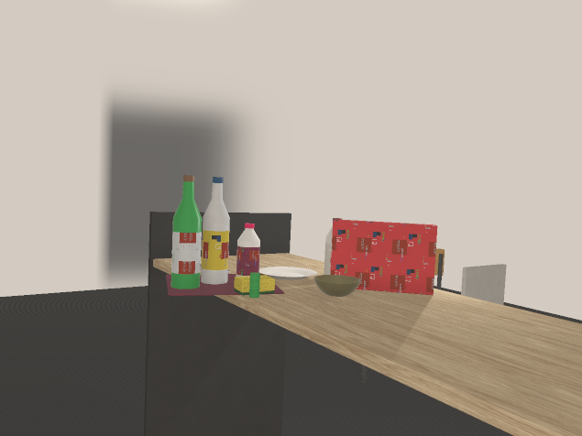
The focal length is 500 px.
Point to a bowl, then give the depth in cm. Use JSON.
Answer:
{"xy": [336, 288], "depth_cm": 128.5}

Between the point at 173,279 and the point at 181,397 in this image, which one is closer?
the point at 173,279

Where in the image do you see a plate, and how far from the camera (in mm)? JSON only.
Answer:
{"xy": [287, 272], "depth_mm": 1625}

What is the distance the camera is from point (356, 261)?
1.420 meters

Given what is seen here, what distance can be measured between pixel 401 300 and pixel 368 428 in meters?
1.524

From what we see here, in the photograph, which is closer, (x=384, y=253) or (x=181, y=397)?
(x=384, y=253)

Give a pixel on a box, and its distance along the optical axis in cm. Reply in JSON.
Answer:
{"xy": [385, 255], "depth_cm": 140.4}

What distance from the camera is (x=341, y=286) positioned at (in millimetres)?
1282

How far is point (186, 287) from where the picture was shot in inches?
52.13

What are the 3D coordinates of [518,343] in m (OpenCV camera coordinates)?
(0.441, 0.245, 0.959)

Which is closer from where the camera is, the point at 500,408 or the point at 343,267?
the point at 500,408

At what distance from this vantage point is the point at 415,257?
138.9 centimetres

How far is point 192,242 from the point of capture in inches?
52.01

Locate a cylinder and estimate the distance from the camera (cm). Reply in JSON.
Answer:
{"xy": [254, 285], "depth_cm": 125.8}

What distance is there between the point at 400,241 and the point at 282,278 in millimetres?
373

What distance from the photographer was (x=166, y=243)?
184.6 cm

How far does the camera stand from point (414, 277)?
1.392m

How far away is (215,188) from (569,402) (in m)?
0.999

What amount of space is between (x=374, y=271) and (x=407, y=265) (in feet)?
0.308

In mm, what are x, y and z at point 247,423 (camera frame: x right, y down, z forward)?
(-181, 868, 2103)

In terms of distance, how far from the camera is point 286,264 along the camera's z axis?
1834 mm
